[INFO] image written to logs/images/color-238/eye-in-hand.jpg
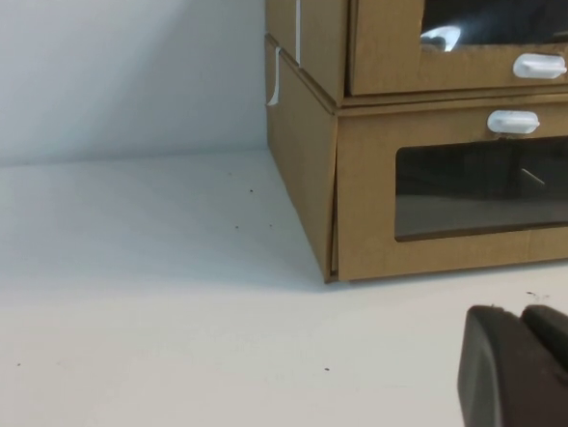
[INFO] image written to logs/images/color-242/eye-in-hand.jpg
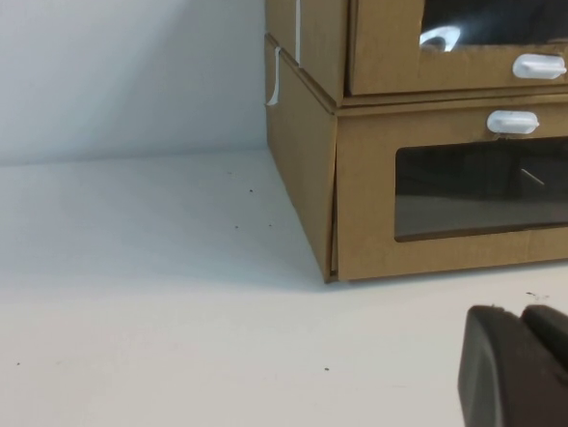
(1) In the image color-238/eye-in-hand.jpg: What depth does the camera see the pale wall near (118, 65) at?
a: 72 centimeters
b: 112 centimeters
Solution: a
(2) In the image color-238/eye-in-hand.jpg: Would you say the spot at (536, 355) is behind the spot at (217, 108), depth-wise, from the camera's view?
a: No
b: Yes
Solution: a
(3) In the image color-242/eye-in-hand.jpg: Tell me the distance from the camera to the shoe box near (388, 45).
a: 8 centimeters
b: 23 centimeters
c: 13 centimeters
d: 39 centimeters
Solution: d
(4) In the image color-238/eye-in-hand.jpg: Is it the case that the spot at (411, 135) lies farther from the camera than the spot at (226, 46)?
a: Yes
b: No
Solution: b
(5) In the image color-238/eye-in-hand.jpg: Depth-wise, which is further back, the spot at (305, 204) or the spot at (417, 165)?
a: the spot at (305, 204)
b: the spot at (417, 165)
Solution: a
